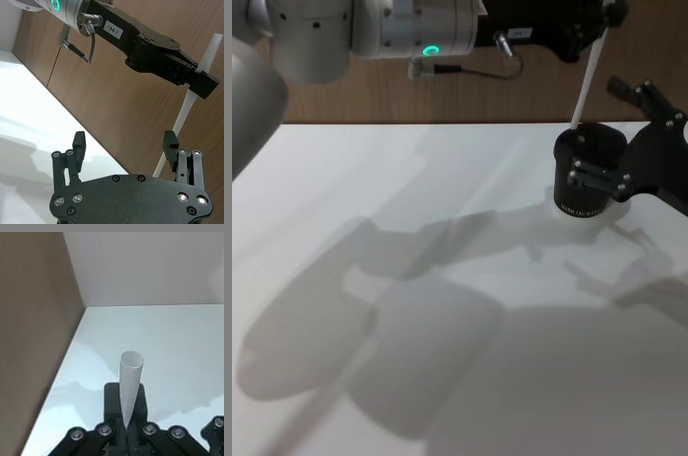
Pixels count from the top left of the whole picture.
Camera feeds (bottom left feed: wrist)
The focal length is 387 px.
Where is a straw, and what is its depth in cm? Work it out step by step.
Pixel: (133, 375)
Edge pixels: (124, 426), (133, 351)
Size in pixels = √((133 - 124)² + (426 - 351)²) = 76 px
Actual size ≈ 3.0 cm
Distance from the camera = focal length × actual size / size in pixels = 387 × 3.0 / 76 = 15.3 cm
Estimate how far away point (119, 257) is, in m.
0.665
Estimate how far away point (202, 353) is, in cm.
58.8
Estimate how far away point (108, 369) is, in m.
0.601
